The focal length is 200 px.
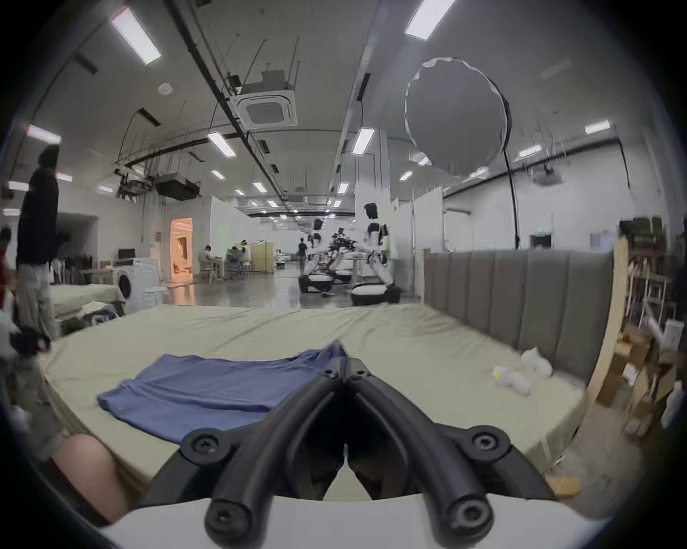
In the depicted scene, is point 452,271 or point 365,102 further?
point 365,102

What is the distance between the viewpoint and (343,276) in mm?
5460

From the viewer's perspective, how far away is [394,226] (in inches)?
176.67

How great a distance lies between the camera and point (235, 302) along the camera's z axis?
3554mm

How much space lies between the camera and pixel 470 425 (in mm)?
268

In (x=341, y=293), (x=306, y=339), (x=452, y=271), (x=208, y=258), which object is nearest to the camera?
(x=306, y=339)

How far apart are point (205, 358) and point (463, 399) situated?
733 millimetres

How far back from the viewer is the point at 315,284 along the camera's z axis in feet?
13.81

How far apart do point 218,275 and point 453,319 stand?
7285mm

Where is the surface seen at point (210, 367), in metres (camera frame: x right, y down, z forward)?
(-0.390, 0.273, 0.476)

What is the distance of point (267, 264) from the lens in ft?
25.34

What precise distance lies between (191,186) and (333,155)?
224.63 inches

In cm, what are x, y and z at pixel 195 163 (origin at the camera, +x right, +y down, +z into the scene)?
(-617.2, -465.5, 616.4)

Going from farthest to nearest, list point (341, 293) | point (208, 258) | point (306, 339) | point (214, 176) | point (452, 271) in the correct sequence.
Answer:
point (214, 176) > point (208, 258) > point (341, 293) > point (452, 271) > point (306, 339)

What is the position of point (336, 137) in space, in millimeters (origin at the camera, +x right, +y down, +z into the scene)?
(-251, -5071, 6442)

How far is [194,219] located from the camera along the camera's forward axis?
622.4cm

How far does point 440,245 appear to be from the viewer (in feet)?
8.80

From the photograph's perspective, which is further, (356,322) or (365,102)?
(365,102)

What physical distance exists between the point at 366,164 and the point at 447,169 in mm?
5992

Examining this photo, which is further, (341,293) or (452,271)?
(341,293)

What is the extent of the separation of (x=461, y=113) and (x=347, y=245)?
2147 mm

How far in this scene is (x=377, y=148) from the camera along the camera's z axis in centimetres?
625.1

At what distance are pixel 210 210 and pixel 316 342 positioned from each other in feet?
25.56
